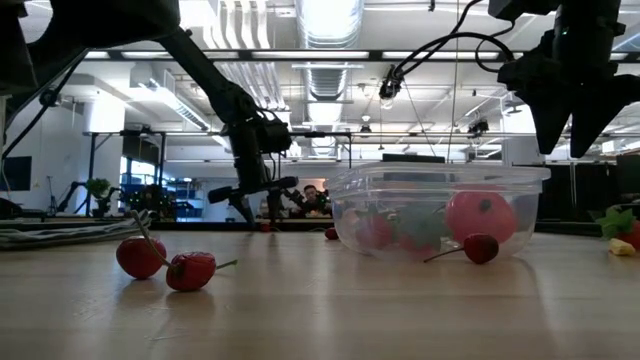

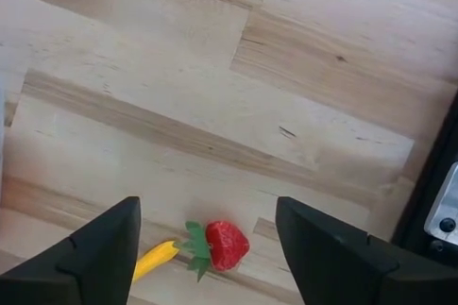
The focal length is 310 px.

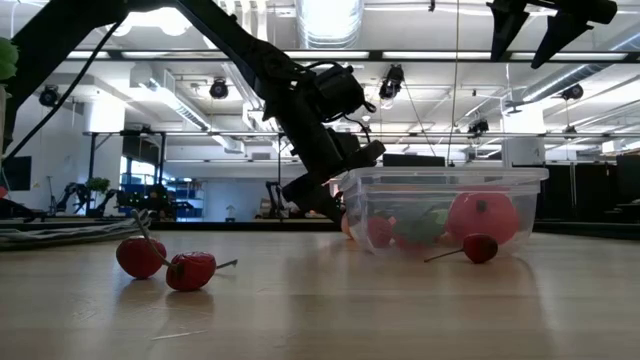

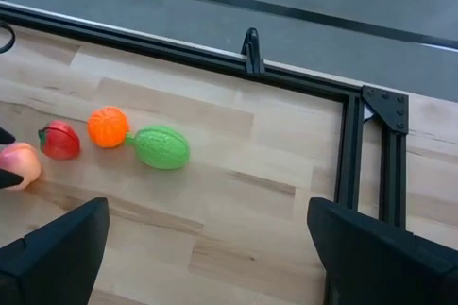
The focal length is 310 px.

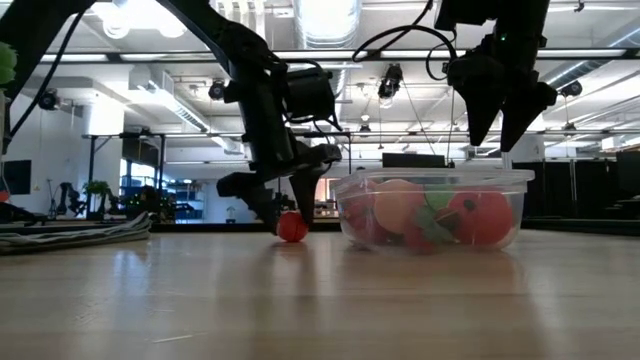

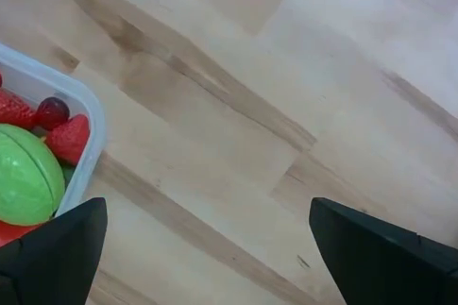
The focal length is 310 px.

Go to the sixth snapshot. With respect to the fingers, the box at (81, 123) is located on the left.
